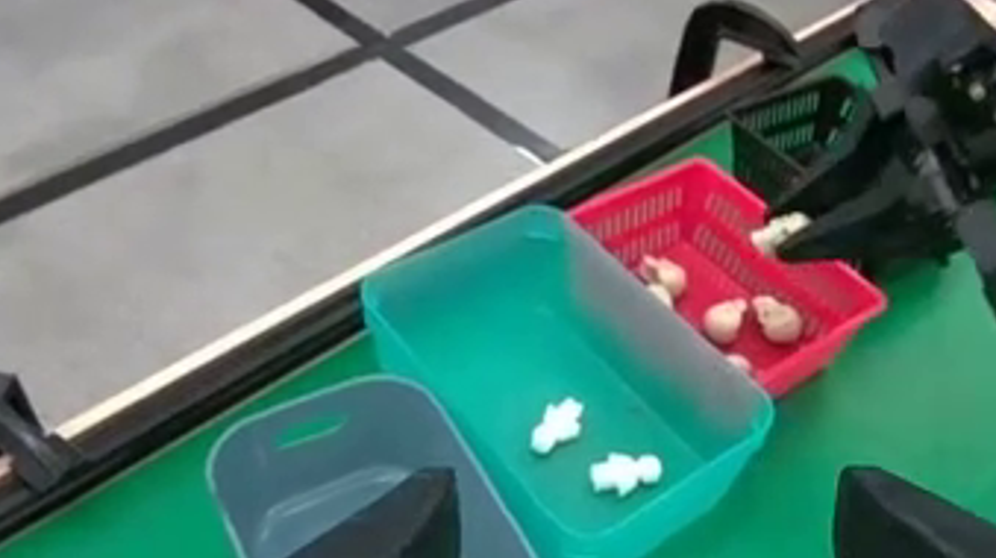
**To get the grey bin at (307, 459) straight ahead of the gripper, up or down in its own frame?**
down

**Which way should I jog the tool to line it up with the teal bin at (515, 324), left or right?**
left

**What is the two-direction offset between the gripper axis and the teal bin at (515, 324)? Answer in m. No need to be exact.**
left 0.04 metres / down 0.12 metres

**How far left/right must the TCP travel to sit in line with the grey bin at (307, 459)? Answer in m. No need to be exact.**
left 0.13 metres

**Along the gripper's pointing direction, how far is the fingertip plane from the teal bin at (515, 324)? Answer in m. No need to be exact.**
0.43 metres

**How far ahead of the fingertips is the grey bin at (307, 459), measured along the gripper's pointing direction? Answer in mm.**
304 millimetres

